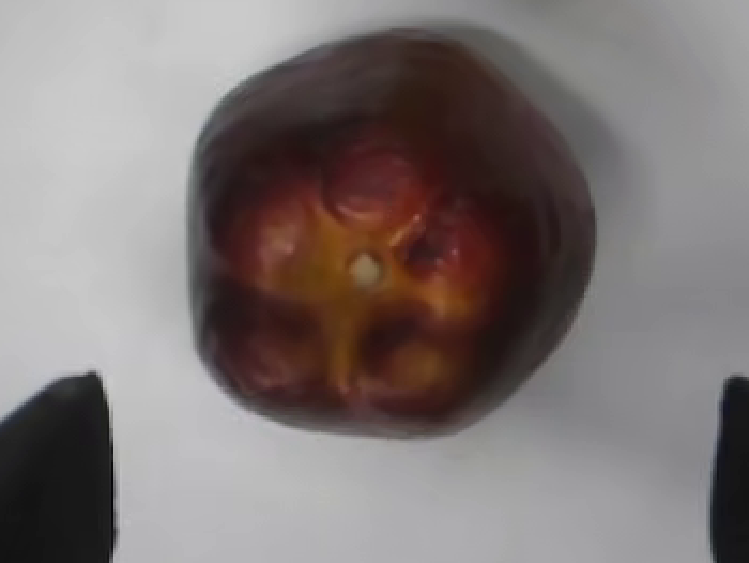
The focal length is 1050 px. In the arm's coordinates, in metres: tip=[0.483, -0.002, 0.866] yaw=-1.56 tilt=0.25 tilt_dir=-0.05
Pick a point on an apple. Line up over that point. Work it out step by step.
Apple: at (386, 227)
Going straight down, the gripper lands at: (403, 390)
Gap right in the image ≈ -0.002 m
Gap up in the image ≈ 0.021 m
Image right, in the arm's axes = (cos(yaw), sin(yaw)) = (cos(-1.56), sin(-1.56)) = (0.011, -1.000)
Image up, in the arm's axes = (-sin(yaw), cos(yaw)) = (1.000, 0.011)
Move = gap right × image right + gap up × image up = -0.002 × (0.011, -1.000) + 0.021 × (1.000, 0.011) = (0.021, 0.002) m
Target = tip + move = (0.483, -0.002) + (0.021, 0.002) = (0.504, 0.000) m
Length of the move = √(0.021² + 0.002²) = 0.021 m
Lined up before the move (within 0.02 m)? 0.021 ≥ 0.02, so no
